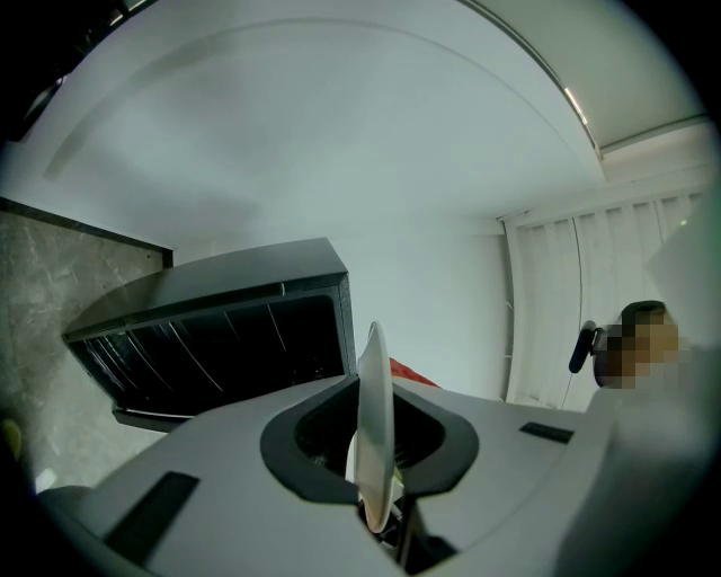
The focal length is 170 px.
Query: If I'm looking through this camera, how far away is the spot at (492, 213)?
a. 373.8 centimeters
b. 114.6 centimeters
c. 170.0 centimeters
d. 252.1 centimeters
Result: b
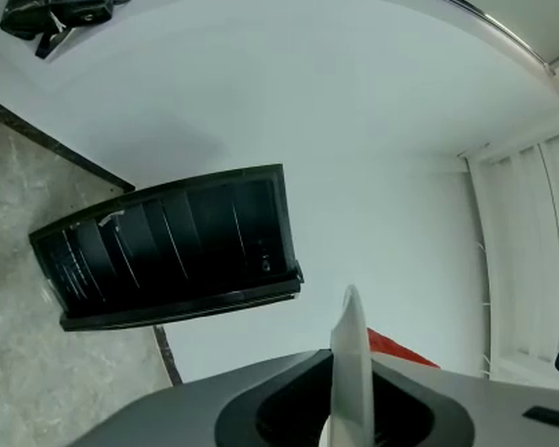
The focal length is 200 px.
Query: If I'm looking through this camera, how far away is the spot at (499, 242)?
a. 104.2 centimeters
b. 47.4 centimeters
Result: a
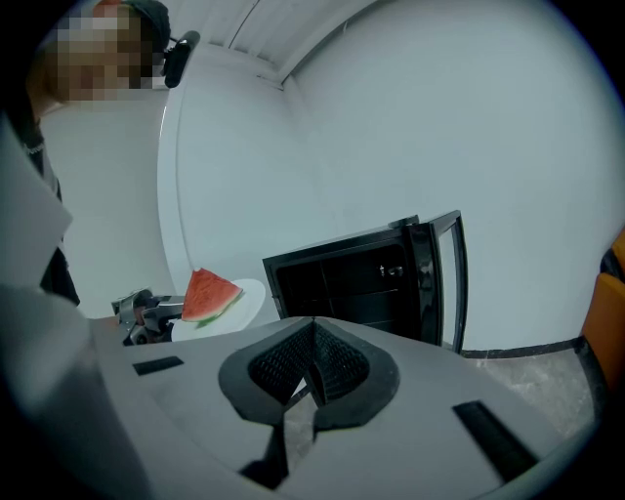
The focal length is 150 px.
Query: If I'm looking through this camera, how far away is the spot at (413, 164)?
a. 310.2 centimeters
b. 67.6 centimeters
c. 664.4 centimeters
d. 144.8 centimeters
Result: b
